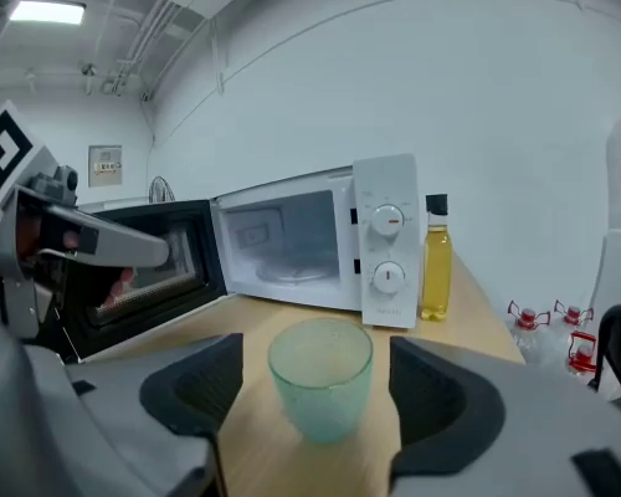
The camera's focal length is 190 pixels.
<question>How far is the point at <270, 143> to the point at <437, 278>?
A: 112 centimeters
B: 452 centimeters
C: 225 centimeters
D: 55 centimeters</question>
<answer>A: 112 centimeters</answer>
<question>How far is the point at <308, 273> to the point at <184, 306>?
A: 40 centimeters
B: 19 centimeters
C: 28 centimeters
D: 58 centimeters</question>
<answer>C: 28 centimeters</answer>
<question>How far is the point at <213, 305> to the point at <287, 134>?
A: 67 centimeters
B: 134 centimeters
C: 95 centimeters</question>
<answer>C: 95 centimeters</answer>
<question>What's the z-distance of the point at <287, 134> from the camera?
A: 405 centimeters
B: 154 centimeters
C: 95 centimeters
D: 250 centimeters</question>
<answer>C: 95 centimeters</answer>
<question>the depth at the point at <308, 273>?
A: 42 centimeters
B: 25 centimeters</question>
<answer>A: 42 centimeters</answer>
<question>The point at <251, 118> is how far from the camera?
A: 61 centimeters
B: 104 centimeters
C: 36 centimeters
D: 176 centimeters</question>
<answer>B: 104 centimeters</answer>
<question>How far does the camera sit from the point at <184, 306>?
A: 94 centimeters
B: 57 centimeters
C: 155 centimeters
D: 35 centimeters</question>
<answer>D: 35 centimeters</answer>
